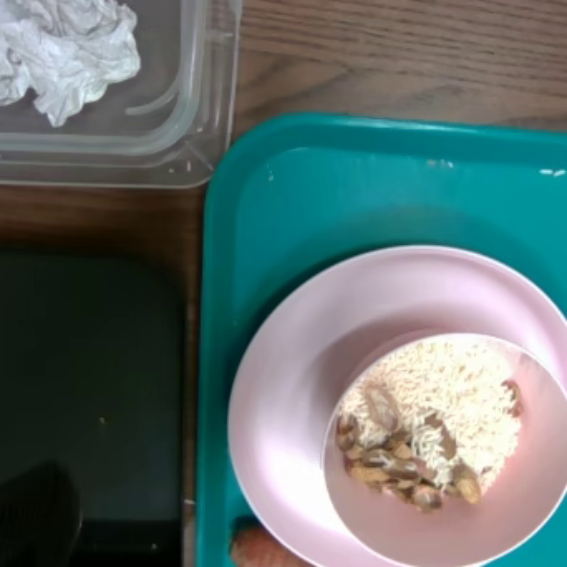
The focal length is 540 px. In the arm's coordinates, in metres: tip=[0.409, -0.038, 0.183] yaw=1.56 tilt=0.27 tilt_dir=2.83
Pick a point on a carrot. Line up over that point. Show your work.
Carrot: at (262, 557)
Going straight down, the gripper lands at: (306, 301)
Offset right in the picture: about -0.025 m
Offset up in the picture: about -0.138 m
Picture right, in the arm's axes = (cos(yaw), sin(yaw)) = (cos(1.56), sin(1.56)) = (0.011, 1.000)
Picture up, in the arm's axes = (-sin(yaw), cos(yaw)) = (-1.000, 0.011)
Move = offset right * picture right + offset up * picture up = -0.025 * (0.011, 1.000) + (-0.138) * (-1.000, 0.011) = (0.138, -0.027) m
Target = tip + move = (0.409, -0.038) + (0.138, -0.027) = (0.547, -0.065) m
Length of the move = sqrt(0.138^2 + (-0.027)^2) = 0.141 m
Already lined up (within 0.02 m)? 0.141 >= 0.02, so no
